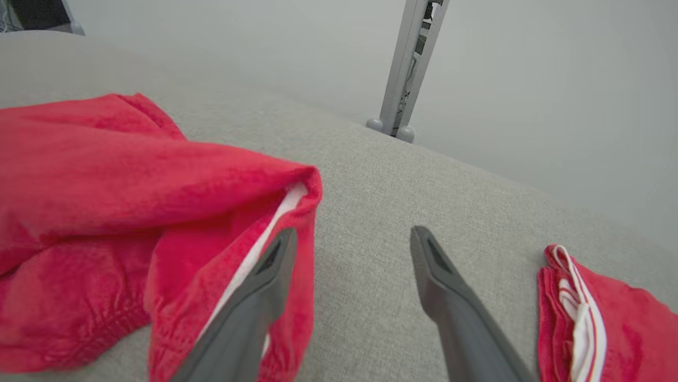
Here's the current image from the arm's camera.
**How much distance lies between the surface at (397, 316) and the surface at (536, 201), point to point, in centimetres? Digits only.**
23.1

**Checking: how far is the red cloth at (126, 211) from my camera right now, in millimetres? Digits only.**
138

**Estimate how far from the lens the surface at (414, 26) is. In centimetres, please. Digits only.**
52.3

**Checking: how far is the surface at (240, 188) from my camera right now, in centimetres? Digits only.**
13.5

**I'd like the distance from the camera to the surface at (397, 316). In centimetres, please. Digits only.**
17.0

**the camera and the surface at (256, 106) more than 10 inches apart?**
yes

